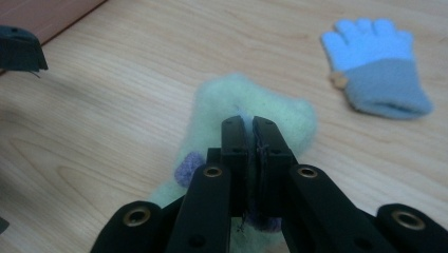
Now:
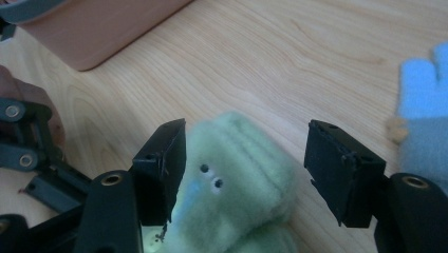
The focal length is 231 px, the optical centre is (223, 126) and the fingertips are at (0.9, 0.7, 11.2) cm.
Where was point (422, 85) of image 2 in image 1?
[341, 48]
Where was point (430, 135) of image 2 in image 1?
[362, 77]
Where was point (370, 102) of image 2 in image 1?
[312, 66]
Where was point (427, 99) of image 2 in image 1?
[348, 56]
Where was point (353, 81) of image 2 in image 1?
[294, 52]
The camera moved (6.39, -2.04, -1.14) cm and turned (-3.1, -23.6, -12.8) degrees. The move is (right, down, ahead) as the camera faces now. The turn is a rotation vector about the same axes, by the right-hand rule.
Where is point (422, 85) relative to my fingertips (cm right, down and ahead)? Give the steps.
Match in image 1: (341, 48)
Lens distortion: small
Without the rotation = (341, 48) rotated by (3.1, 23.6, 12.8) degrees = (537, 51)
Shift in x = 537 - 422 = 115 px
Pixels from centre = 537 - 223 = 314 px
Depth = (focal length * move right - pixels from centre * move ahead) / shift = (231 * 6.39 - 314 * (-1.14)) / 115 = (1476.09 - (-357.96)) / 115 = 1834.05 / 115 = 15.9 cm
Right of the camera = (x - centre x) * depth / focal length = (422 - 223) * 15.9 / 231 = 13.7 cm
Down from the camera = (y - centre y) * depth / focal length = (85 - 126) * 15.9 / 231 = -2.8 cm
From the fingertips = (right, down, depth) - fingertips = (13.7, -2.8, 15.9) - (0.9, 0.7, 11.2) = (12.8, -3.5, 4.7) cm
If I closed now, would that point be between the fingertips? no
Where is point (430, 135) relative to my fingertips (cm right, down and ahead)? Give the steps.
Match in image 1: (362, 77)
Lens distortion: small
Without the rotation = (362, 77) rotated by (3.1, 23.6, 12.8) degrees = (567, 99)
Shift in x = 567 - 430 = 137 px
Pixels from centre = 567 - 223 = 344 px
Depth = (focal length * move right - pixels from centre * move ahead) / shift = (231 * 6.39 - 344 * (-1.14)) / 137 = (1476.09 - (-392.16)) / 137 = 1868.25 / 137 = 13.6 cm
Right of the camera = (x - centre x) * depth / focal length = (430 - 223) * 13.6 / 231 = 12.2 cm
Down from the camera = (y - centre y) * depth / focal length = (135 - 126) * 13.6 / 231 = 0.5 cm
From the fingertips = (right, down, depth) - fingertips = (12.2, 0.5, 13.6) - (0.9, 0.7, 11.2) = (11.3, -0.2, 2.4) cm
If I closed now, would that point be between the fingertips? no
